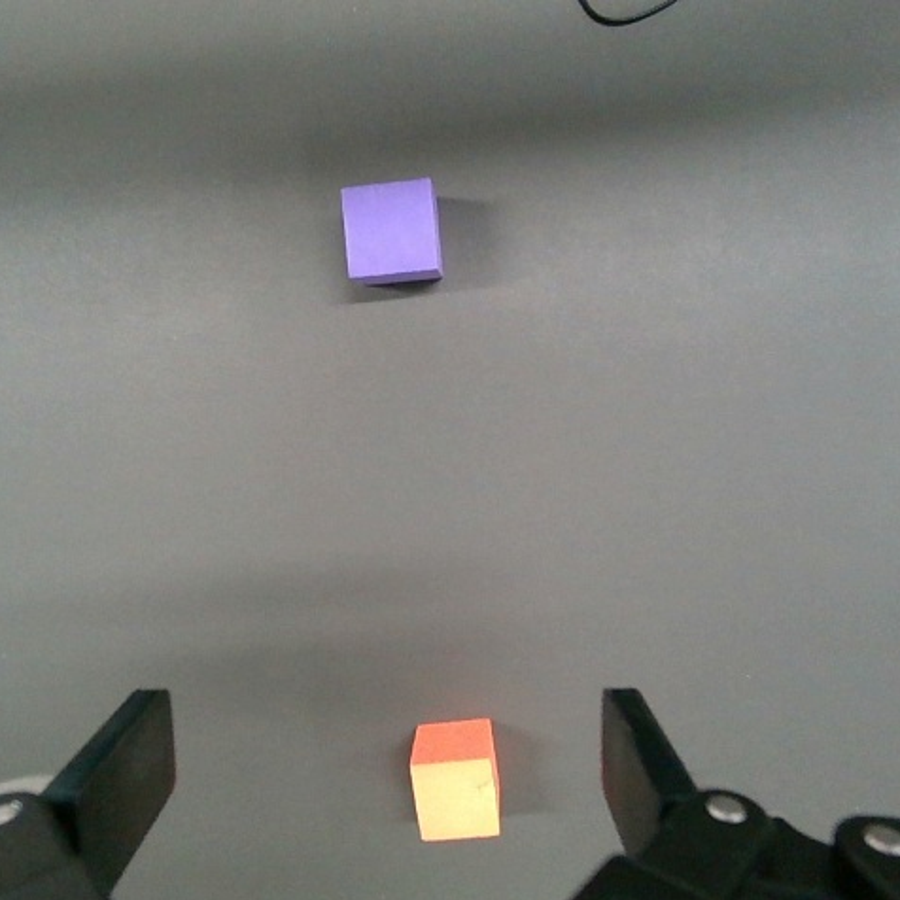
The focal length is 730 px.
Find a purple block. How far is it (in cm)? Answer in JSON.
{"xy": [392, 237], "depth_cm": 49.8}
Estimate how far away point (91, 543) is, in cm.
60.5
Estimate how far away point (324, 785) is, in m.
0.62
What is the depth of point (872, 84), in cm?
50.7
